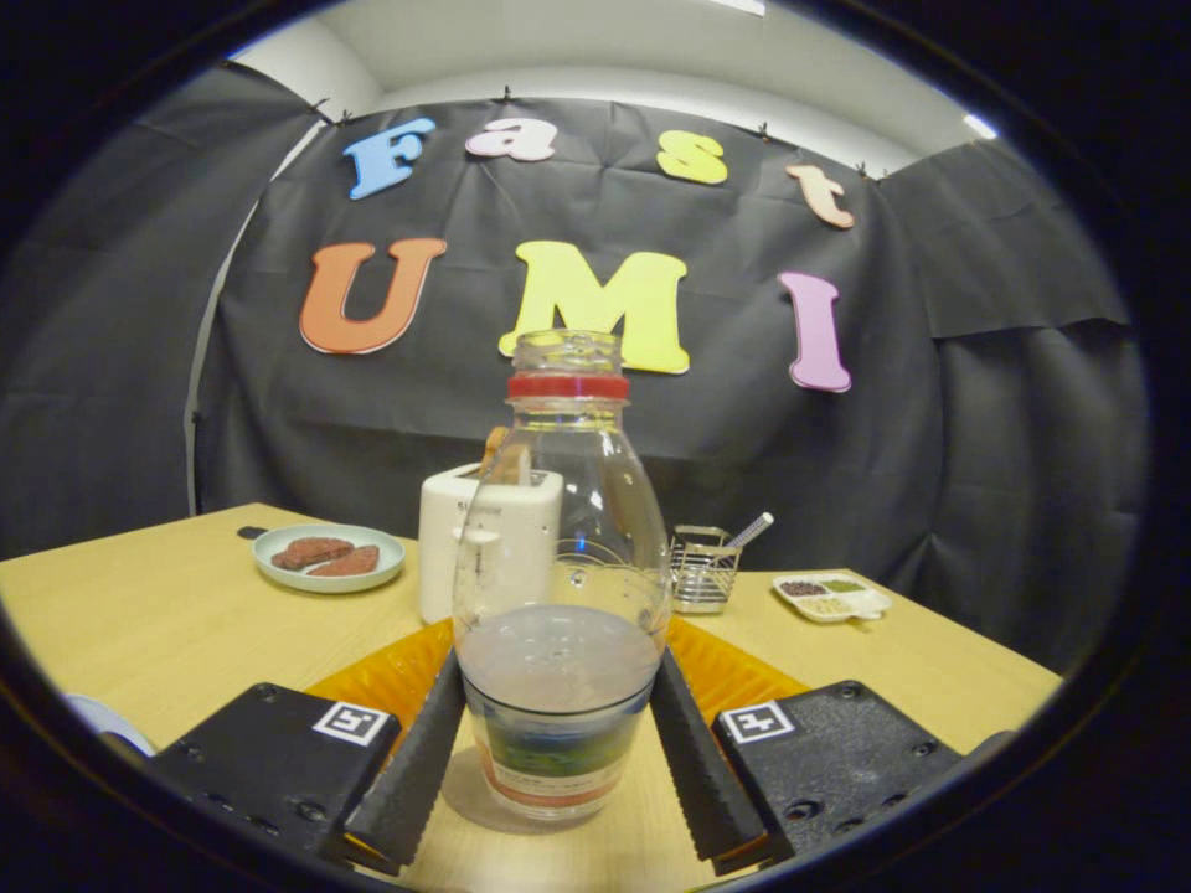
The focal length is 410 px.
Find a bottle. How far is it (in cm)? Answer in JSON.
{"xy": [563, 553], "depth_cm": 9.1}
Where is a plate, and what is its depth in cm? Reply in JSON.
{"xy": [272, 543], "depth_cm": 42.2}
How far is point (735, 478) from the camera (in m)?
0.67
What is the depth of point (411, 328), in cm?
68.7
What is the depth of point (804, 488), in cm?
66.6
